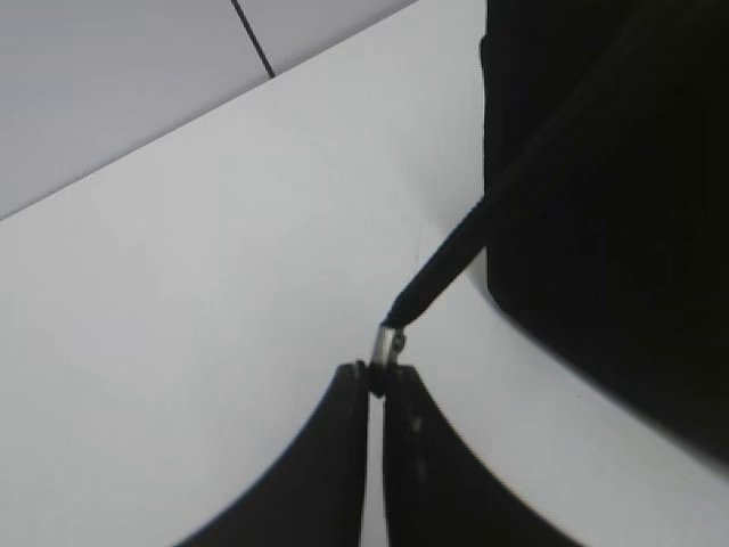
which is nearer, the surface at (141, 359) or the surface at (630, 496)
Looks like the surface at (630, 496).
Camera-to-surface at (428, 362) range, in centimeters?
29.6 centimeters or so.
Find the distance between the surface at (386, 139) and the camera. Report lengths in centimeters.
I'd estimate 39.6 centimeters.
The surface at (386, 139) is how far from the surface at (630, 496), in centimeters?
approx 26.2 centimeters
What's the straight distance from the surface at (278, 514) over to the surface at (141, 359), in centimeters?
About 32.7 centimeters, straight-line.
